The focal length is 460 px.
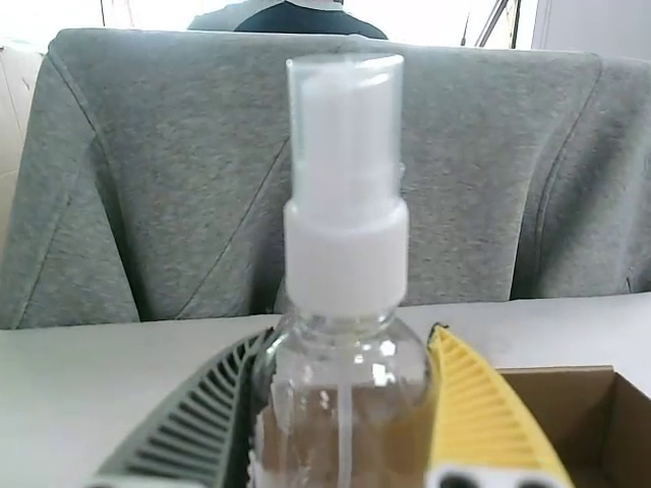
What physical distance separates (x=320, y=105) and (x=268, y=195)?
24.2 centimetres

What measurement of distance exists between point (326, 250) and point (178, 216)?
25.1 centimetres

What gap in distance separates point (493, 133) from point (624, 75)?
4.46 inches

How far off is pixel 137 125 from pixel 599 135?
329 millimetres

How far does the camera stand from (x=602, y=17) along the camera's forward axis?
6.929ft

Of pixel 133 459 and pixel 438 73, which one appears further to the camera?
pixel 438 73

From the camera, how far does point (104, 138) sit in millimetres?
294

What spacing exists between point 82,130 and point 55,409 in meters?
0.167

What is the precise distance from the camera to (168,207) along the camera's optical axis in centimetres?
31.1

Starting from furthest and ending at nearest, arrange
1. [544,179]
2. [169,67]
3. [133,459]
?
[544,179] → [169,67] → [133,459]

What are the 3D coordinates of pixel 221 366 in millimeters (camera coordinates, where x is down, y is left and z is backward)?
(28, 24, -106)

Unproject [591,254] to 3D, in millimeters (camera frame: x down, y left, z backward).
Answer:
(7, -225, -392)

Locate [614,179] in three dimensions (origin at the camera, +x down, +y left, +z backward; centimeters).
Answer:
(-5.3, -22.9, -36.6)

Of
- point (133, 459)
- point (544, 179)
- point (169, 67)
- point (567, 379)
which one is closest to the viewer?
point (133, 459)

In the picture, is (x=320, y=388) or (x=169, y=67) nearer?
(x=320, y=388)

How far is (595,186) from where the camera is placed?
36.8 cm

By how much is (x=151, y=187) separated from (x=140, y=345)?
10.6 centimetres

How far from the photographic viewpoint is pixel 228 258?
0.333m

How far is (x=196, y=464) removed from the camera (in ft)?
0.262

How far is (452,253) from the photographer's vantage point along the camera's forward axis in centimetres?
35.7

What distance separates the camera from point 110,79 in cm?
28.4

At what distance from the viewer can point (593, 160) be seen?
356 millimetres

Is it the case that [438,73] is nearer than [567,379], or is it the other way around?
[567,379]
